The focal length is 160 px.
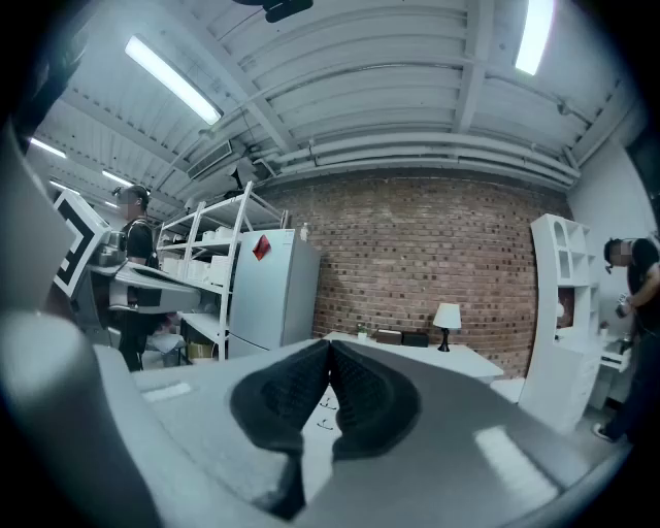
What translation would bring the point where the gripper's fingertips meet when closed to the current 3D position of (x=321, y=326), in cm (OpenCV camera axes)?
(-7.4, 56.9, 138.0)

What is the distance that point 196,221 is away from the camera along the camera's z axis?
161.0 centimetres

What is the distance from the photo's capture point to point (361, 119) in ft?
4.441

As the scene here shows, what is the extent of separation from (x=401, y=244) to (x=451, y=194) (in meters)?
0.798

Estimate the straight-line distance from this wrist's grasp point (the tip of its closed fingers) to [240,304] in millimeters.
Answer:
1219

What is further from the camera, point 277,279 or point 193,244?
point 193,244

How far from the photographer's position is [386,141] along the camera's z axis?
3.956 ft

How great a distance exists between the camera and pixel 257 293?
3.456 feet

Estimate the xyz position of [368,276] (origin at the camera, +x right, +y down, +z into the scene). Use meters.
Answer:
(0.366, 0.123, 1.430)

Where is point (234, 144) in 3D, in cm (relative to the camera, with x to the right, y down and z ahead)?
(-121.1, -152.0, 152.9)

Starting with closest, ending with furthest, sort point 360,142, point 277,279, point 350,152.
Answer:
point 277,279 → point 360,142 → point 350,152

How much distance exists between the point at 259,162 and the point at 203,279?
1554 mm

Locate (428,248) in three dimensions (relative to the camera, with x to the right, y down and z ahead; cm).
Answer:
(91.1, -14.5, 129.5)

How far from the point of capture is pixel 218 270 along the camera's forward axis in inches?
49.44

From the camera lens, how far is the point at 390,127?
1370mm

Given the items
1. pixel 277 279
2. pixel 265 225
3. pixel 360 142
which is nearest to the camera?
pixel 277 279

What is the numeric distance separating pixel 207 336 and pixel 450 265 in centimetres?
228.3

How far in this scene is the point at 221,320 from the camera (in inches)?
42.69

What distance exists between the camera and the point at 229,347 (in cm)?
106.5

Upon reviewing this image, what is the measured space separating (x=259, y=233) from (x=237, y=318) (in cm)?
68.3

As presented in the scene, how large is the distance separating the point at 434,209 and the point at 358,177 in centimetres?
91.6

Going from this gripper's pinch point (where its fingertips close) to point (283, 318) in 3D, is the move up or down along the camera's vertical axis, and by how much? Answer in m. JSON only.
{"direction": "down", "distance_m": 0.305}

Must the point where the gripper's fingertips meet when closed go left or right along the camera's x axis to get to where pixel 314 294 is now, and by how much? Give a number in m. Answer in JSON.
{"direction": "left", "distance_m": 0.139}

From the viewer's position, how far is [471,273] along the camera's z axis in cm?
111.8

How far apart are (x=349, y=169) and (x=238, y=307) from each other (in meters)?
1.880

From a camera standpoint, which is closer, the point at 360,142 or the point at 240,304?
the point at 240,304

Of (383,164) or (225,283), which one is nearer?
(225,283)
